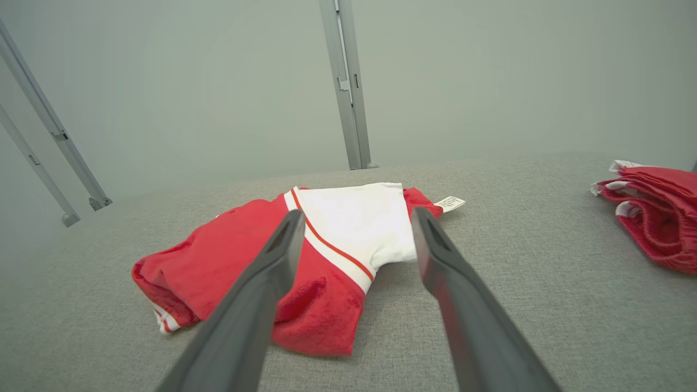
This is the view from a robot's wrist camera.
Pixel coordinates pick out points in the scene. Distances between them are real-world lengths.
Query: What's the as-the-crow-flies distance from the point at (126, 190) to the point at (331, 15)?
Result: 986mm
Query: does the point at (328, 132) exceed 2000mm in distance from the camera
Result: nope
Query: From the camera's viewpoint, is the point at (275, 93) closer in than the point at (126, 190)?
Result: yep
Query: Who's closer to the camera, the point at (553, 301) or the point at (331, 15)?
Result: the point at (553, 301)
Query: Camera-to-point at (311, 44) range?
Result: 696mm
Query: The point at (214, 324) — depth?
Result: 61mm
